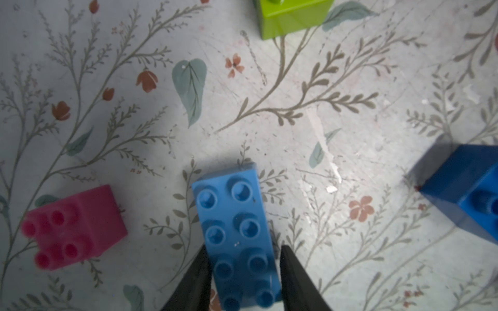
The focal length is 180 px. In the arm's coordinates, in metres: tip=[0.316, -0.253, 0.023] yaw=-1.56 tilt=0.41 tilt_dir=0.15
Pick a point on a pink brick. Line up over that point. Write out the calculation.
Pink brick: at (72, 229)
Going straight down, the gripper lands at: (249, 254)
Offset right in the image: about -0.088 m
Offset up in the image: about 0.017 m
Image right, in the arm's axes = (cos(yaw), sin(yaw)) = (cos(-1.56), sin(-1.56)) = (0.011, -1.000)
Image up, in the arm's axes = (-sin(yaw), cos(yaw)) = (1.000, 0.011)
Move = offset right * image right + offset up * image up = -0.088 * (0.011, -1.000) + 0.017 * (1.000, 0.011) = (0.016, 0.088) m
New position = tip + move = (0.316, -0.253) + (0.016, 0.088) = (0.332, -0.165) m
Length of the move = sqrt(0.016^2 + 0.088^2) = 0.089 m
Lined up already (within 0.02 m)? 0.089 >= 0.02, so no
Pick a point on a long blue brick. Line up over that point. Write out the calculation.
Long blue brick: at (231, 215)
Going straight down, the gripper lands at: (249, 254)
Offset right in the image: about -0.007 m
Offset up in the image: about 0.025 m
Image right, in the arm's axes = (cos(yaw), sin(yaw)) = (cos(-1.56), sin(-1.56)) = (0.011, -1.000)
Image up, in the arm's axes = (-sin(yaw), cos(yaw)) = (1.000, 0.011)
Move = offset right * image right + offset up * image up = -0.007 * (0.011, -1.000) + 0.025 * (1.000, 0.011) = (0.025, 0.007) m
New position = tip + move = (0.316, -0.253) + (0.025, 0.007) = (0.341, -0.246) m
Length of the move = sqrt(0.025^2 + 0.007^2) = 0.026 m
Lined up already (within 0.02 m)? 0.026 >= 0.02, so no
